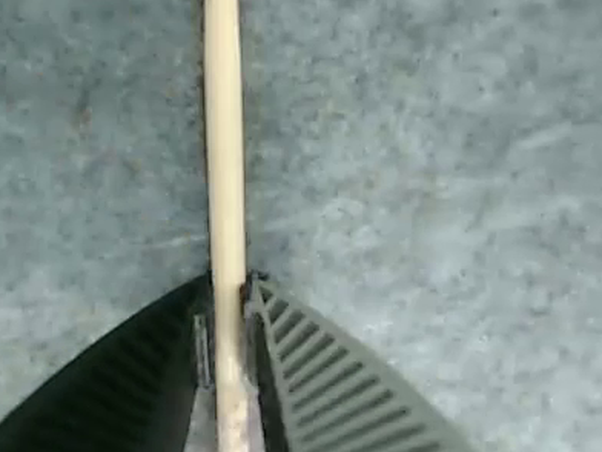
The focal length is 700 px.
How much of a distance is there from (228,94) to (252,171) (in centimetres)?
1.8

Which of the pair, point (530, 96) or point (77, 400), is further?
point (530, 96)

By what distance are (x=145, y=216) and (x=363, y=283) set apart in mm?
49

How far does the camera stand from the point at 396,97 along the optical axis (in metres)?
0.136

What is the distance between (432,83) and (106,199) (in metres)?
0.068

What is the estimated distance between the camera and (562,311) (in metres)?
0.160

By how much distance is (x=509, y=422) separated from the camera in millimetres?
171

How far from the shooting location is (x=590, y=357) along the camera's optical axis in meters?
0.165

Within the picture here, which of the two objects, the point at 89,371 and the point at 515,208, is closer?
the point at 89,371

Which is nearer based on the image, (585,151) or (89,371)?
(89,371)

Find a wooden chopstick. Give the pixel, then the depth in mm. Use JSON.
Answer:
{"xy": [224, 103], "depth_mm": 129}

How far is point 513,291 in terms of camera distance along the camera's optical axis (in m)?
0.156

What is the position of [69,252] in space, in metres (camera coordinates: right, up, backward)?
(-0.048, -0.006, -0.142)

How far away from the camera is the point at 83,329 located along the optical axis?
0.150m

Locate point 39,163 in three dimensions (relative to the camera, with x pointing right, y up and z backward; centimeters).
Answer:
(-5.2, 1.2, -13.4)

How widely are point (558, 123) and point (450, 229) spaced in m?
0.029

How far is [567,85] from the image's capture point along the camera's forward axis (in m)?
0.139

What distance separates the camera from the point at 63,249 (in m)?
0.142
